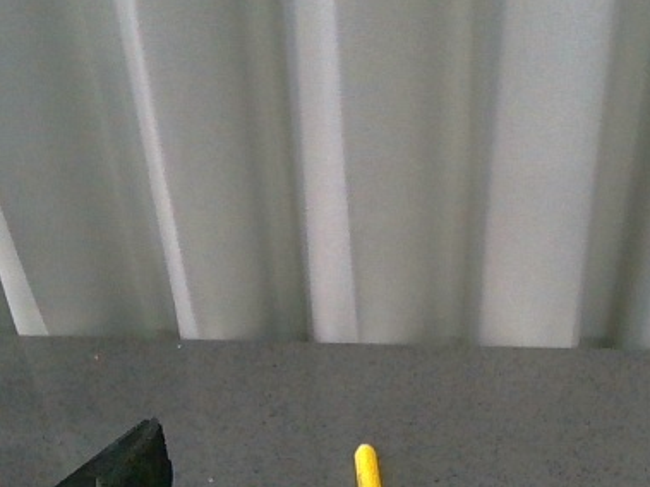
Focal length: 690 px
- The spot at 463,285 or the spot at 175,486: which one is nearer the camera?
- the spot at 175,486
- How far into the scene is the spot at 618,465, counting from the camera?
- about 47.5 cm
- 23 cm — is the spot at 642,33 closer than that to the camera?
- no
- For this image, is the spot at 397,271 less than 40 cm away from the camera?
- no
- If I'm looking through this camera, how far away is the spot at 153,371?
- about 62.9 cm
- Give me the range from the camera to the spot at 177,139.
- about 57.7 cm
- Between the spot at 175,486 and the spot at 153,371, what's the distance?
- about 15.5 cm
